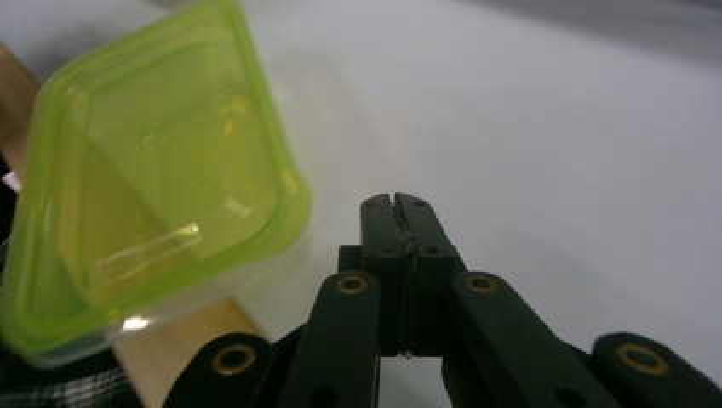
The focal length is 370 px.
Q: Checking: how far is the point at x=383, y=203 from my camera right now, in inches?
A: Approximately 4.2 inches.
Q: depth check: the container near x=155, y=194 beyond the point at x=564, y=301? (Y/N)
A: Y
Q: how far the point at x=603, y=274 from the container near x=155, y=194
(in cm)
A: It comes to 21.1 centimeters.
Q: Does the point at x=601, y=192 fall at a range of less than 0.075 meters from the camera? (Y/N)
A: N
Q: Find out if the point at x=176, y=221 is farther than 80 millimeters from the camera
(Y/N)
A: Y
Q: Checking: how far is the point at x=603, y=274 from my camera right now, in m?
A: Estimated at 0.133 meters.
